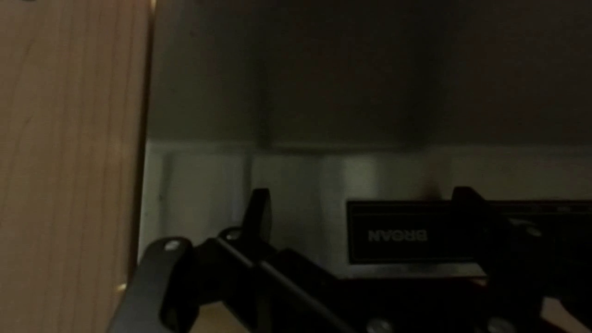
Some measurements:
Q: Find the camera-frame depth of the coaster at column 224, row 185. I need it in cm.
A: Not in frame.
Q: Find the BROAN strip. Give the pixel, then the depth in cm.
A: column 393, row 252, 16.3 centimeters
